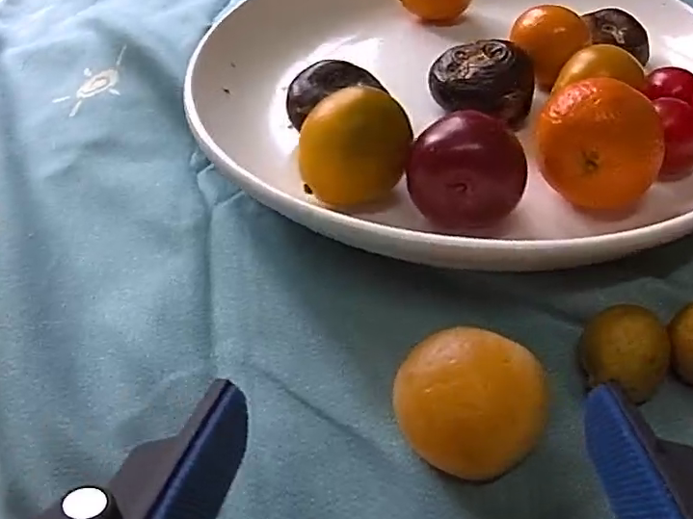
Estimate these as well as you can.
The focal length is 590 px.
Q: For a loop over y counting up from 0 in top-left-origin pixel coordinates, which is reached first, the orange at (599, 132) or the small fruit at (470, 393)?
A: the orange
Q: In normalised coordinates running from -1 at the left edge to +1 at the right edge, is the small fruit at (470, 393)'s horizontal coordinate negative or positive?
A: positive
Q: If something is placed just right of the orange at (599, 132) in the picture, is it on the side of the orange at (599, 132) that faces the small fruit at (470, 393)?
A: no
Q: In a list sorted by increasing x-coordinate, would an object exactly at the image centre come after or before the orange at (599, 132)?
A: before
